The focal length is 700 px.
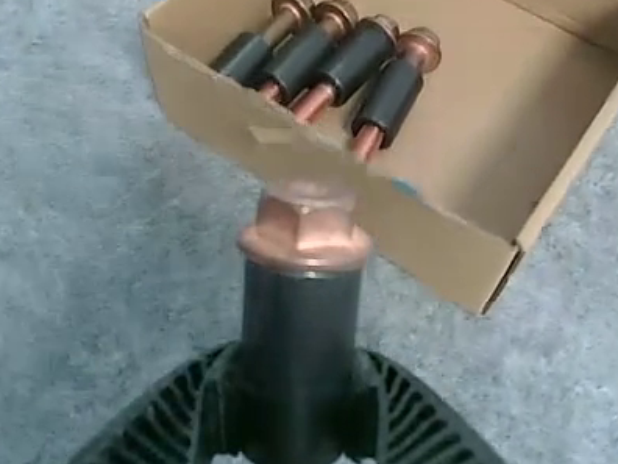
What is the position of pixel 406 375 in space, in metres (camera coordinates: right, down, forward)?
(0.016, 0.023, 0.114)

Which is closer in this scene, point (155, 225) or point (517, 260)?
point (517, 260)

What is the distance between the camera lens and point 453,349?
24.3 cm

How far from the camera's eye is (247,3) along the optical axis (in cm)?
29.1

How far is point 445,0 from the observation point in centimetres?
32.9

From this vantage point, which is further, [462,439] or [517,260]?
[517,260]

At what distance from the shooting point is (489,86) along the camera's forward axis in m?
0.303

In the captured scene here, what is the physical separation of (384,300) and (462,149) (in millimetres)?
76

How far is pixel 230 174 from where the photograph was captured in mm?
276

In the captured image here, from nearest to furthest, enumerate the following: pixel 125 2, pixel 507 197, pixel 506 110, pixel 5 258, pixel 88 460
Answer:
pixel 88 460
pixel 5 258
pixel 507 197
pixel 506 110
pixel 125 2

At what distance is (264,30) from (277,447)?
219 millimetres

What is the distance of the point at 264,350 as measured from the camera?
108 millimetres

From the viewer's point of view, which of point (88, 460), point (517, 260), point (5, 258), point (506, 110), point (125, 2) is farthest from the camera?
point (125, 2)

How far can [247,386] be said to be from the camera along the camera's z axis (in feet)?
0.369

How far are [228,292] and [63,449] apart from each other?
2.82 inches

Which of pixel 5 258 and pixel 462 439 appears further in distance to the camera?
pixel 5 258

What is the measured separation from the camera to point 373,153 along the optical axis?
0.281 m

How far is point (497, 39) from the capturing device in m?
0.318

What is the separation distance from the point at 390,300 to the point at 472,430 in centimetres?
15.3

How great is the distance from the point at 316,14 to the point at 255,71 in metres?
0.041

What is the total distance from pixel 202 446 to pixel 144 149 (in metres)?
0.197

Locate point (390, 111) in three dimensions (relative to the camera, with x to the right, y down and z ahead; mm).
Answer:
(32, -47, 274)

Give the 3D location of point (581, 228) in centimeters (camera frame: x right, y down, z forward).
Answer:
(10.6, -0.1, 27.0)
